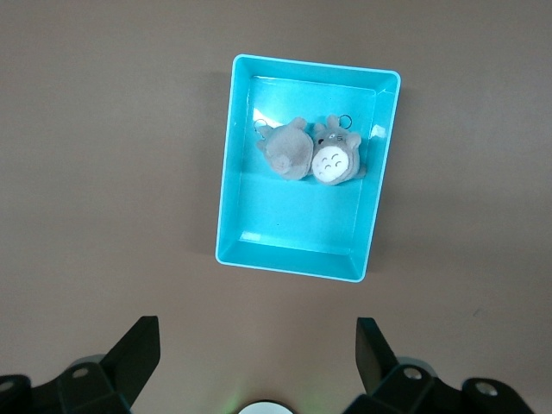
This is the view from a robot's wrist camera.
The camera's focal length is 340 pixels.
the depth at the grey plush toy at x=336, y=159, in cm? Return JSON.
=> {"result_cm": 52.5}
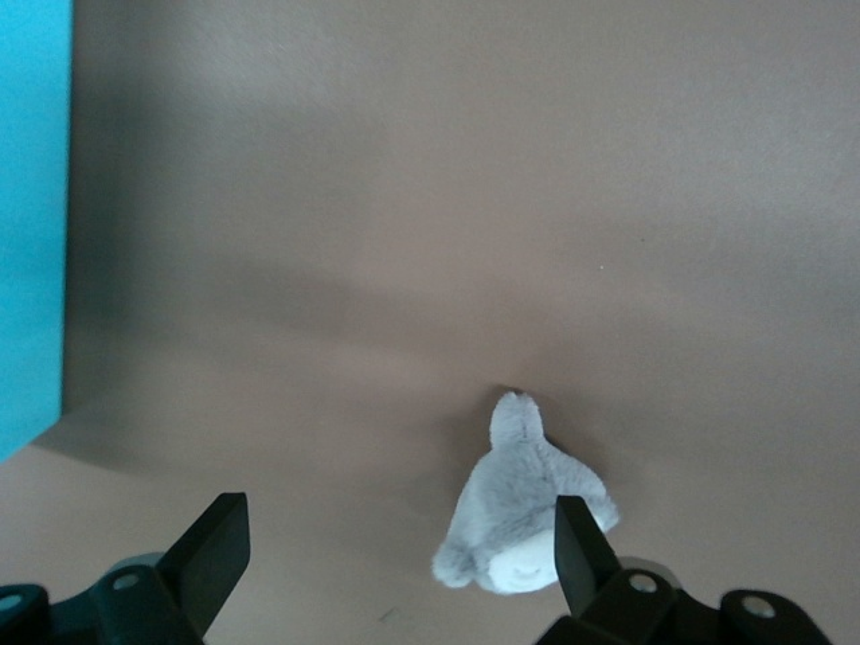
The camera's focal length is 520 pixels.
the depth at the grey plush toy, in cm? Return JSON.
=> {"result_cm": 26.8}
